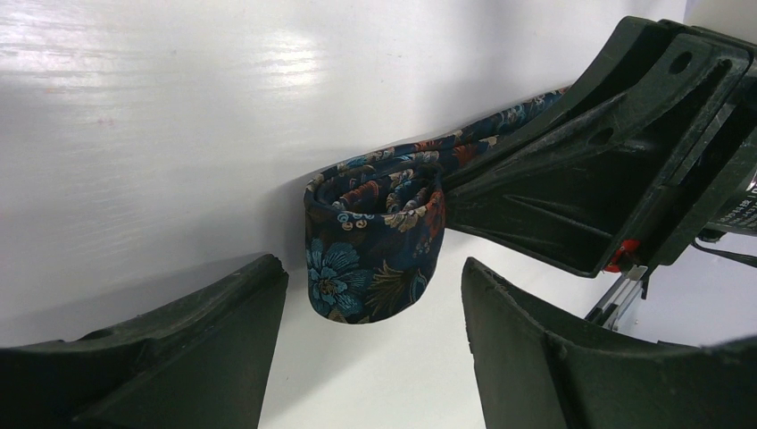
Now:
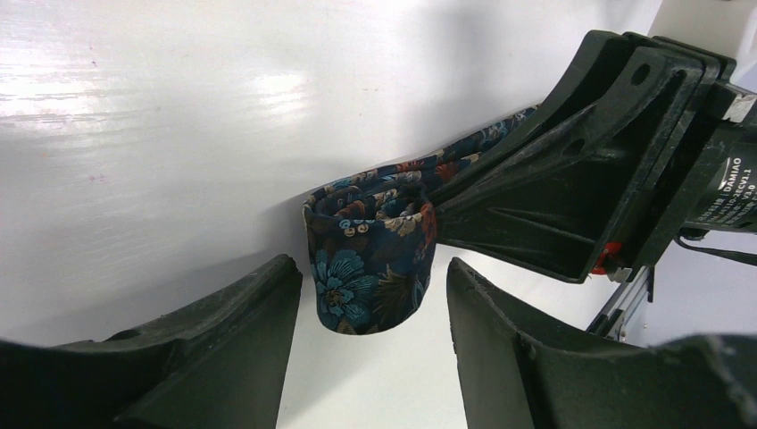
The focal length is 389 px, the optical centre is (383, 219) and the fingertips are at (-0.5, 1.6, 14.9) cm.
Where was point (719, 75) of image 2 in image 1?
out of view
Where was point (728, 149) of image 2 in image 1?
out of view
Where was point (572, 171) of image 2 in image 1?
[596, 161]
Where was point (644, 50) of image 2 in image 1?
[687, 37]
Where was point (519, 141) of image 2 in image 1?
[543, 128]
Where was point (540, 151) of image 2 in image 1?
[563, 139]
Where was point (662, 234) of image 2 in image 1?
[683, 233]
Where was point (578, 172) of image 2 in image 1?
[601, 163]
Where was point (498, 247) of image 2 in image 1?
[510, 236]
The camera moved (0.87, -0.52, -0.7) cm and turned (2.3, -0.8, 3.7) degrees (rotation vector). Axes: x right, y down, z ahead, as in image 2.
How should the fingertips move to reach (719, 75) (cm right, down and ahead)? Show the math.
Same point in image 1: out of view, so can't triangulate
Estimated depth: about 13.9 cm
Right of the camera: about 12.2 cm
Down from the camera: about -5.2 cm
From the fingertips = (right, down, depth) - fingertips = (12.2, -5.2, 13.9) - (-0.5, 1.6, 14.9) = (12.7, -6.8, -1.0) cm
If I closed now, would that point be between the fingertips? no
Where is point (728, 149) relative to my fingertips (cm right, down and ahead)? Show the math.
Same point in image 1: out of view, so can't triangulate
Estimated depth: about 14.2 cm
Right of the camera: about 12.8 cm
Down from the camera: about -2.6 cm
From the fingertips = (right, down, depth) - fingertips = (12.8, -2.6, 14.2) - (-0.5, 1.6, 14.9) = (13.3, -4.2, -0.7) cm
If I closed now, would that point be between the fingertips? no
